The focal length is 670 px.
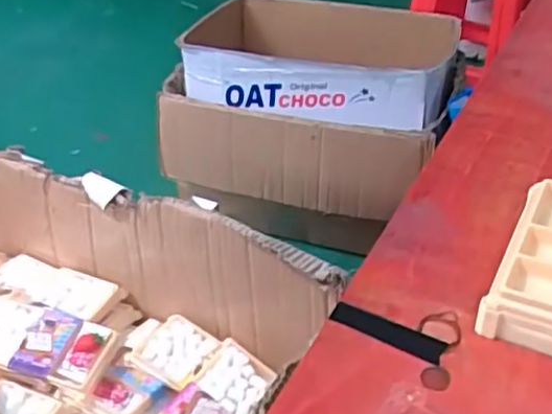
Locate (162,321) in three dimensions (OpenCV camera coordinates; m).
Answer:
(-0.117, 0.118, 0.699)

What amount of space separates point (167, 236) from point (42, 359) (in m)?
0.15

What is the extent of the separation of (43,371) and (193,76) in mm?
1034

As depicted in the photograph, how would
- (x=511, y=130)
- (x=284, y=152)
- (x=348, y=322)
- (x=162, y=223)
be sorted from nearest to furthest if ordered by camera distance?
(x=348, y=322) → (x=511, y=130) → (x=162, y=223) → (x=284, y=152)

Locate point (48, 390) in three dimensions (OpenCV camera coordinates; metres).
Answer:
(-0.200, 0.162, 0.597)

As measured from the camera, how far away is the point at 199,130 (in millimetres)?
1471

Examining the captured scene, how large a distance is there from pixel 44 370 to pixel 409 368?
1.178 ft

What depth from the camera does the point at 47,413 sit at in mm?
571

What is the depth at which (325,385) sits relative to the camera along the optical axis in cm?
35.4

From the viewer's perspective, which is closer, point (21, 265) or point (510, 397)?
point (510, 397)

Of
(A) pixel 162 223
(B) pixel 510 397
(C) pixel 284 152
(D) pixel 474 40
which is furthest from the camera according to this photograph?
(D) pixel 474 40

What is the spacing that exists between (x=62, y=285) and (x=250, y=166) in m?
0.79

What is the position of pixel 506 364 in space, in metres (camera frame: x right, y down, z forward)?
(0.124, 0.084, 0.360)

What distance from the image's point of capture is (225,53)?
4.745ft

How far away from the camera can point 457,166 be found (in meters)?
0.53

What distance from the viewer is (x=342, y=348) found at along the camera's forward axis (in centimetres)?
37.6

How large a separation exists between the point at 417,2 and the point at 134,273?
1796 millimetres

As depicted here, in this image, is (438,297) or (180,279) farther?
(180,279)

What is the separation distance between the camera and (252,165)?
1453mm

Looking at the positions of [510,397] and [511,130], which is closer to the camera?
[510,397]

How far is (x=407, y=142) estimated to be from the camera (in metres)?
1.34

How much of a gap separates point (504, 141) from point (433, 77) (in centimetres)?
80.7

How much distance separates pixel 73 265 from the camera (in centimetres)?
72.5
